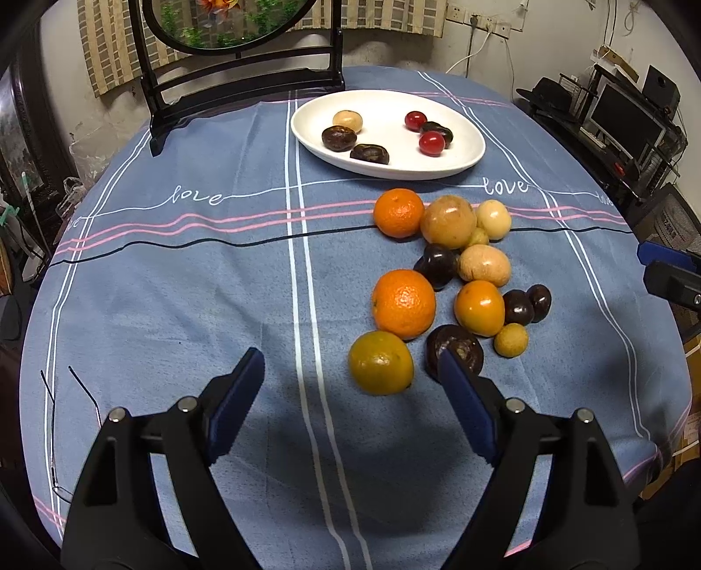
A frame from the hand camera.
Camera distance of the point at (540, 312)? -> 18.0 centimeters
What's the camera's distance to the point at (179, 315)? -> 18.3 centimeters
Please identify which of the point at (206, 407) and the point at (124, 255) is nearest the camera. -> the point at (206, 407)
